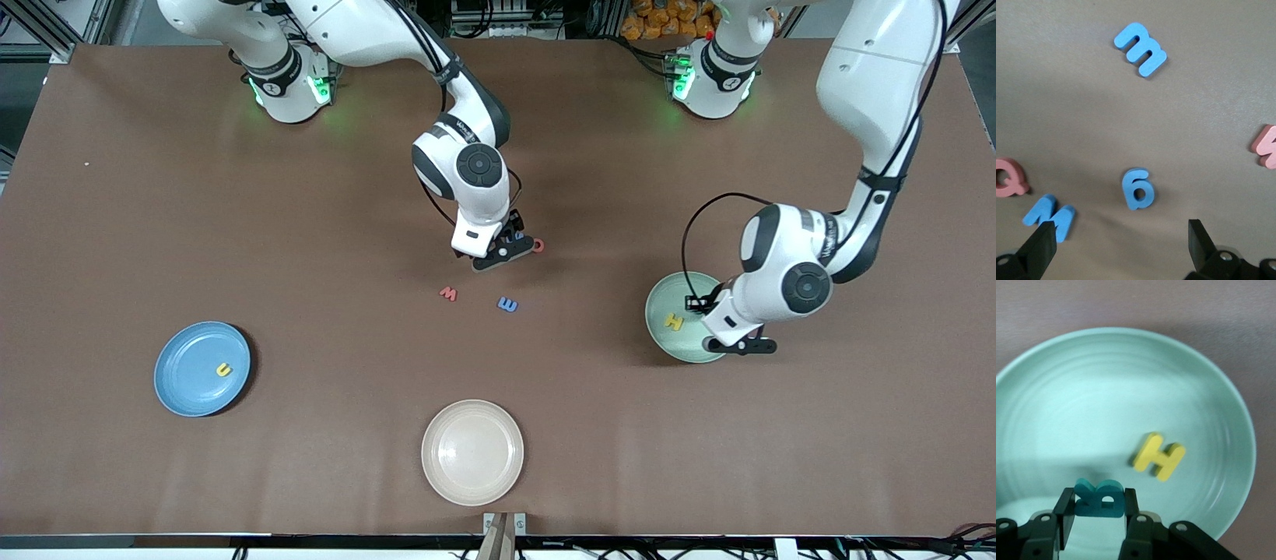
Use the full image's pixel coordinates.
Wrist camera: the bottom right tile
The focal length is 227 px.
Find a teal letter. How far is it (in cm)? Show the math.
Position in the image: (1099, 496)
Edges: (1079, 497), (1124, 499)
Apparent size = sqrt((1124 - 1079)^2 + (499 - 497)^2) = 45 px
Actual size: about 3.0 cm
Distance = focal length * actual size / apparent size = 227 * 3.0 / 45 = 15.1 cm
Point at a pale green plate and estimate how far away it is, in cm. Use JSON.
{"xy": [1041, 413], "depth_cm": 16.5}
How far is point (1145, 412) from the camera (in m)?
0.167
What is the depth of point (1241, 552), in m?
0.222
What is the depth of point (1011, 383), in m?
0.143
